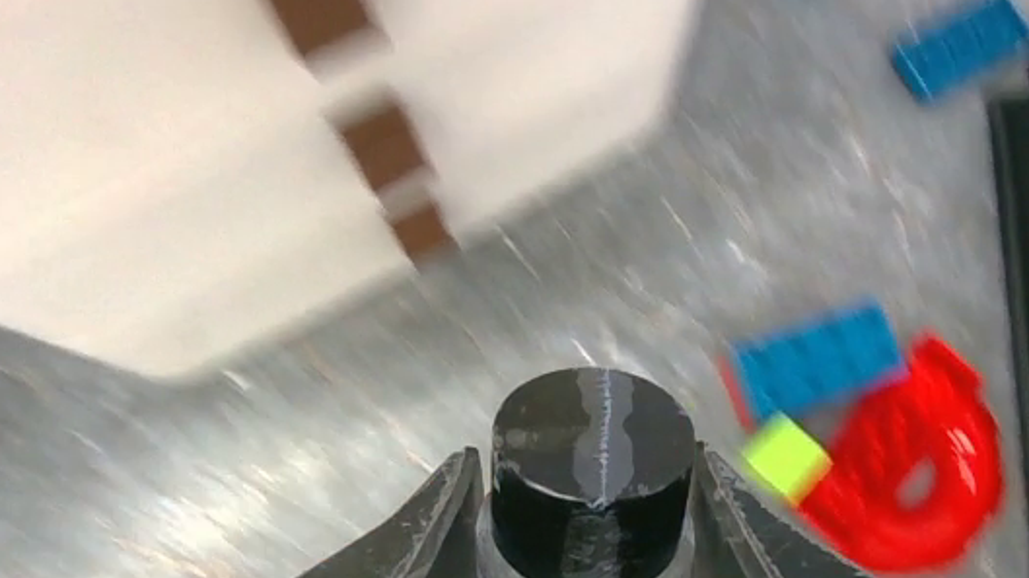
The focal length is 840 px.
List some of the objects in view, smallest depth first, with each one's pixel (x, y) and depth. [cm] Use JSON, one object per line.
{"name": "blue toy brick", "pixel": [796, 370], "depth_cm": 33.6}
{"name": "lime green cube", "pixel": [784, 458], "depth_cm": 34.3}
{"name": "red plastic ring", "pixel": [936, 417], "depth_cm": 35.2}

